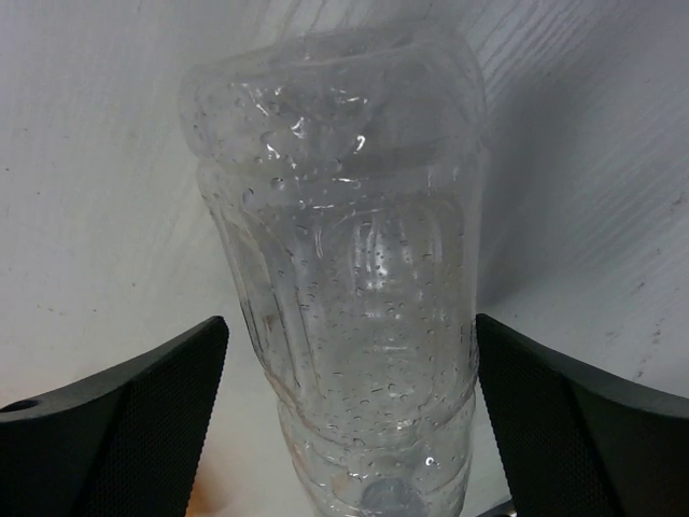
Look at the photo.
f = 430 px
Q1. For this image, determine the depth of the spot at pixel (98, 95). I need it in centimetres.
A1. 13.2 centimetres

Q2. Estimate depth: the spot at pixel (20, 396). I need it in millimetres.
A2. 228 millimetres

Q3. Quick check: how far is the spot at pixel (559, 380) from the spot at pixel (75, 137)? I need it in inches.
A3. 6.3 inches

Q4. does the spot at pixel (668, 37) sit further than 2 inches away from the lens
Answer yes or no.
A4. yes

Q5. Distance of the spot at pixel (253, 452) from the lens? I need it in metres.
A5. 0.228 metres

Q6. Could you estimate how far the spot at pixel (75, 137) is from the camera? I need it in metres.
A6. 0.141 metres

